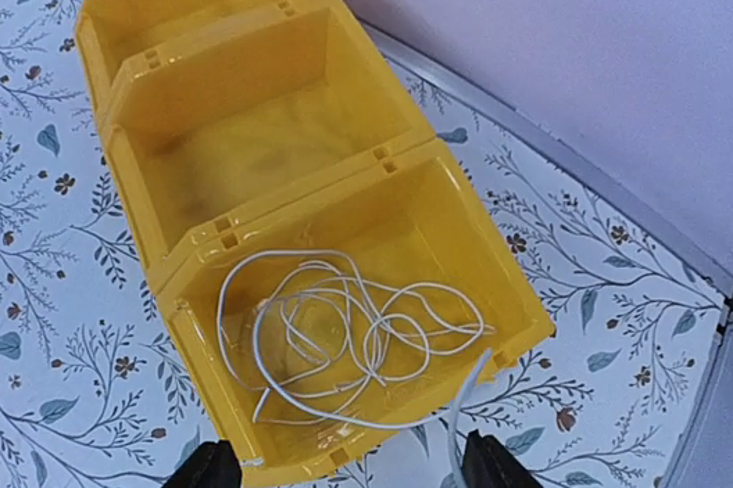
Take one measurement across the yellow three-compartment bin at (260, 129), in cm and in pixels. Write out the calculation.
Actual size ≈ 17.9 cm
Opposite edges: (143, 262), (414, 105)
Size in the image = √((414 - 143)² + (262 - 105)²) = 313 px
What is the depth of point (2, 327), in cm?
26.8
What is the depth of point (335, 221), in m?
0.26
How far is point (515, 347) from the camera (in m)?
0.21
